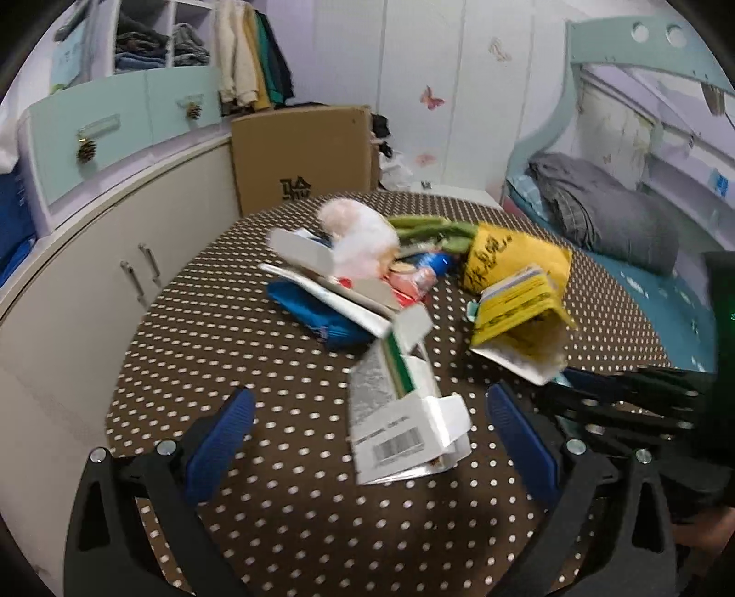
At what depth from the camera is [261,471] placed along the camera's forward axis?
0.422ft

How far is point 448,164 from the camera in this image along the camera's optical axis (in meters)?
1.407

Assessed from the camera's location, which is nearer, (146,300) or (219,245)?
(219,245)

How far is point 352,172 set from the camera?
0.826 m

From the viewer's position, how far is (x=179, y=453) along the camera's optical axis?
61 millimetres

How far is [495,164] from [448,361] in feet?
5.255

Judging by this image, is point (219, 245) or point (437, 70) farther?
point (437, 70)

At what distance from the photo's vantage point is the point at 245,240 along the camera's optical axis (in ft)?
1.035

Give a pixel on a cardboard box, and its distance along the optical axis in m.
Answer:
(303, 156), 0.778 m

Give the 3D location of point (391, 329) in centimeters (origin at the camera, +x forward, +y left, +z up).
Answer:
(14.5, -1.1, -1.2)

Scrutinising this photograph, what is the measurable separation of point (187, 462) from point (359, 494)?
94mm

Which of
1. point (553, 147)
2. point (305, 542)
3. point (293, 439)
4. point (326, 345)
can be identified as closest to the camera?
point (305, 542)

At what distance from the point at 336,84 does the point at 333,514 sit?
5.290 ft

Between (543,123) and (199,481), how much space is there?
1.857 meters

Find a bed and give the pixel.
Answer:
[610,216]

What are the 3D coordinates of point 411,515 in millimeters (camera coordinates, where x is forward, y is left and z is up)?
(114, -21, -106)

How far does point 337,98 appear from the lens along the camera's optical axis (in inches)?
46.14

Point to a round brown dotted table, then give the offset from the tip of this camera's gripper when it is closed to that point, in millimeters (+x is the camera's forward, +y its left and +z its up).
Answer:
(229, 330), offset (76, 112, 15)

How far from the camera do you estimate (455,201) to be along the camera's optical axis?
1.389 ft

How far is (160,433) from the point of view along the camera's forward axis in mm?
133
